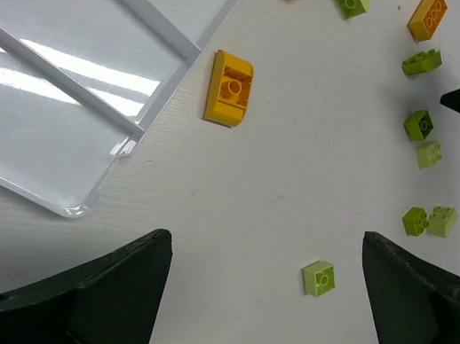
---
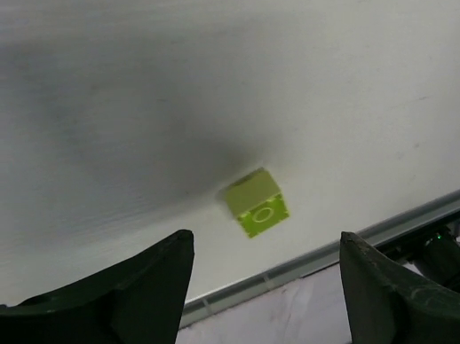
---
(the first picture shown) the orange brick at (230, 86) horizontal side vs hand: Left
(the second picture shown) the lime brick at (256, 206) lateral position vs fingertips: Left: 0.007 m
